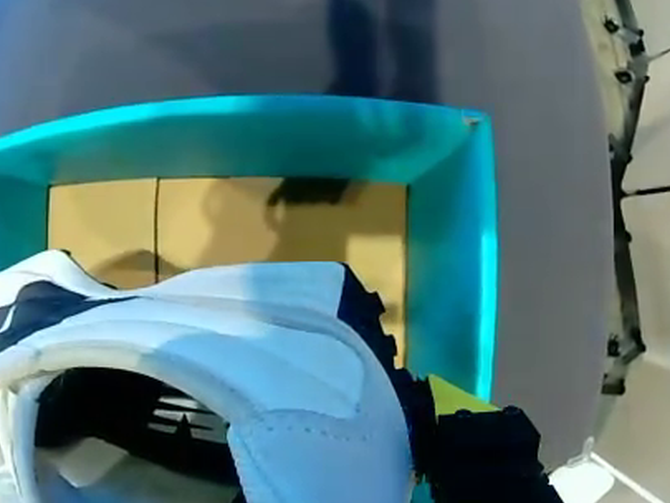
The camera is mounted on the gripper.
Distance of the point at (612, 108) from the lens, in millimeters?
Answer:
Roughly 1085 mm
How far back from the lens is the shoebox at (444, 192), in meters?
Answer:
Roughly 0.190 m
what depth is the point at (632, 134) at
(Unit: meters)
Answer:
Roughly 1.088 m
